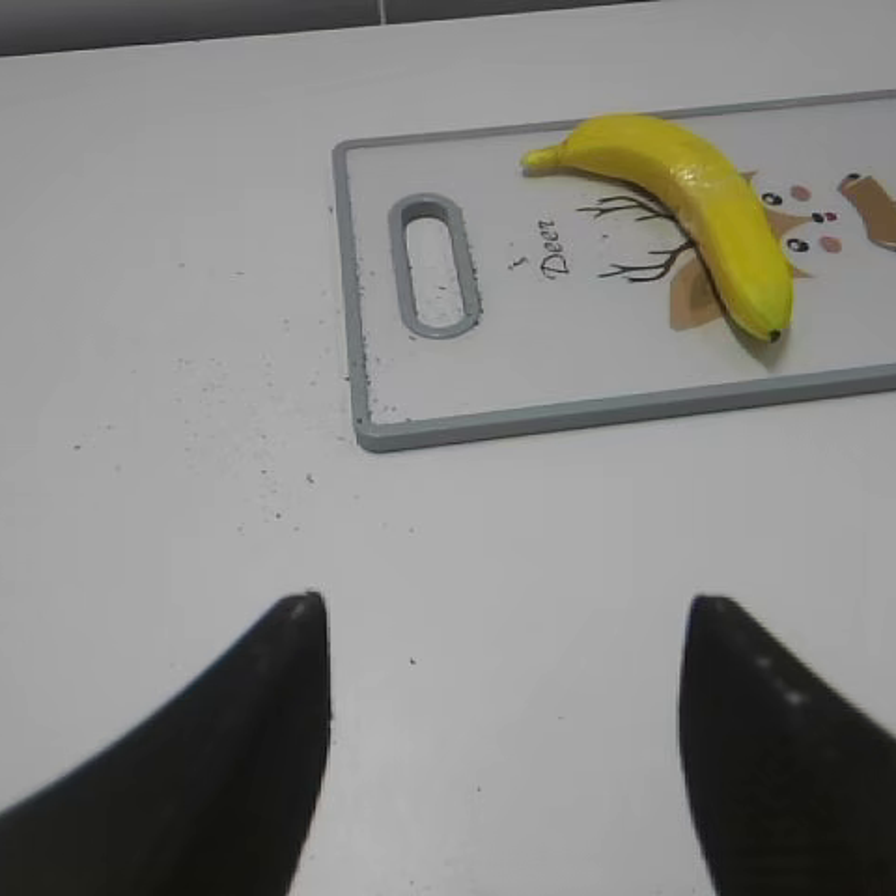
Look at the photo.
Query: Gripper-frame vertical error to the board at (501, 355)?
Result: Down: 5.0 cm
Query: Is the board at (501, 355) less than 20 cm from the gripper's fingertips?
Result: No
